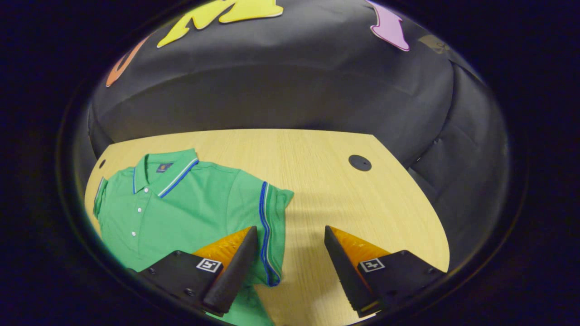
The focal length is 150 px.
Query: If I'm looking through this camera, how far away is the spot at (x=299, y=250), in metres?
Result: It's roughly 0.144 meters from the lens.
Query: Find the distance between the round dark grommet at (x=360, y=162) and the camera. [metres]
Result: Its depth is about 0.294 meters.
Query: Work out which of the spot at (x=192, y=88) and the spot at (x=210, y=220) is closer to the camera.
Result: The spot at (x=210, y=220).
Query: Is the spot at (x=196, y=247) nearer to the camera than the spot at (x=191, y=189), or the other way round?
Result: The spot at (x=196, y=247), by the look of it.
